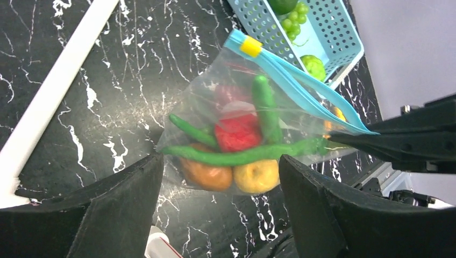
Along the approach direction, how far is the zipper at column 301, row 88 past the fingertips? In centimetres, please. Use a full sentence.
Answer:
Measured along the approach axis, the fingertips are short of the zipper at column 301, row 88 by 7.2 centimetres.
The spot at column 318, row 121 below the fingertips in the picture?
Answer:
No.
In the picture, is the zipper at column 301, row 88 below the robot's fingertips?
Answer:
No.
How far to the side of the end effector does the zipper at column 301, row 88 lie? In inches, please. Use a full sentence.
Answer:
To be in line with the zipper at column 301, row 88, the fingertips should slide 2.7 inches right.
